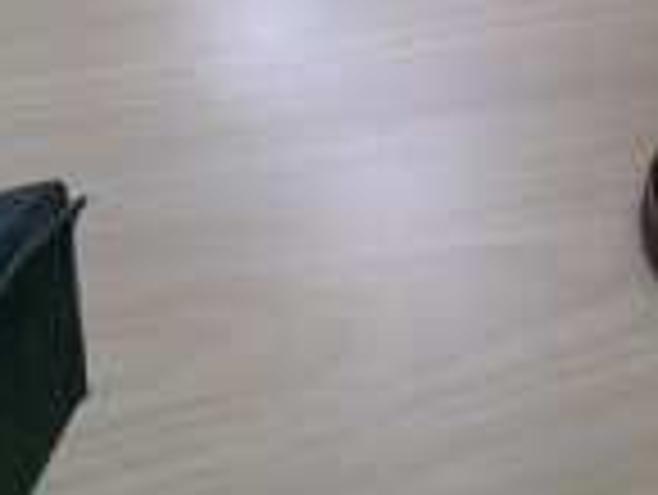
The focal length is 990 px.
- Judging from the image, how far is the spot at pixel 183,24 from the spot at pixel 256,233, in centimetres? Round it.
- 12 centimetres
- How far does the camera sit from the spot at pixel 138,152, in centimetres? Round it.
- Approximately 26 centimetres.
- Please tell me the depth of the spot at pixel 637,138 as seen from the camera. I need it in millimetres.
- Its depth is about 262 millimetres.
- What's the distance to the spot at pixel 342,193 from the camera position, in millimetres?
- The depth is 242 millimetres.
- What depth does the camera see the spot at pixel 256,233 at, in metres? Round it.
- Its depth is about 0.23 metres.
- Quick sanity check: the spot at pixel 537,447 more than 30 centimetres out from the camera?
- no
